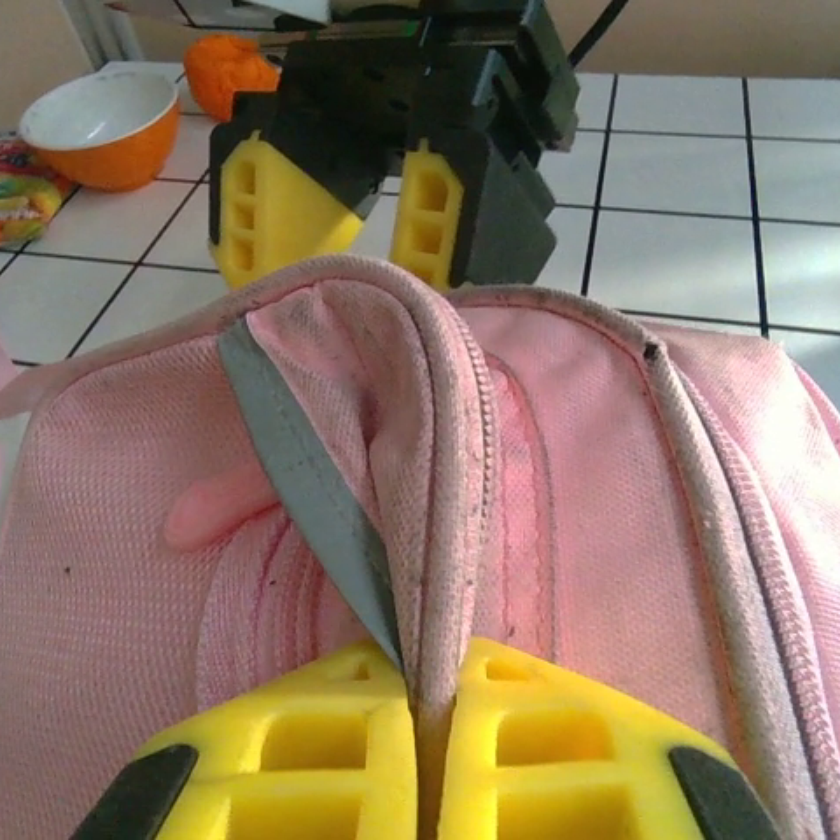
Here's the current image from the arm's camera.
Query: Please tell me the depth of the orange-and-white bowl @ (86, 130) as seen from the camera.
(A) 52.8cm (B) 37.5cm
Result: A
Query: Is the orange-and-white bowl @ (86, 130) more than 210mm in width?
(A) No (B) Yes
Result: A
